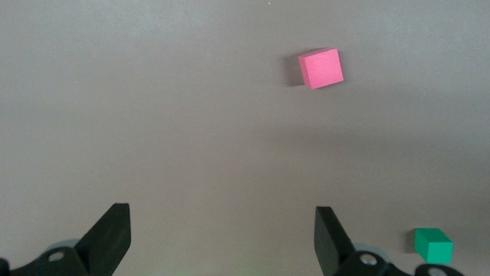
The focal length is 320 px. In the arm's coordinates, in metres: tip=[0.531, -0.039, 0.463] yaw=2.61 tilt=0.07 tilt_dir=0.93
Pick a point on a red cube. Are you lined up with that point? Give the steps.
Red cube: pixel (320, 67)
Spot straight below the gripper: (239, 99)
Error right in the picture ≈ 0.147 m
Error up in the picture ≈ 0.062 m
Picture right, in the arm's axes = (cos(yaw), sin(yaw)) = (cos(2.61), sin(2.61)) = (-0.862, 0.507)
Picture up, in the arm's axes = (-sin(yaw), cos(yaw)) = (-0.507, -0.862)
Move = error right × picture right + error up × picture up = 0.147 × (-0.862, 0.507) + 0.062 × (-0.507, -0.862) = (-0.158, 0.021) m
Goal = tip + move = (0.531, -0.039) + (-0.158, 0.021) = (0.373, -0.018) m
Distance to move = √((-0.158)² + 0.021²) = 0.159 m
Lined up (within 0.02 m)? 0.159 ≥ 0.02, so no
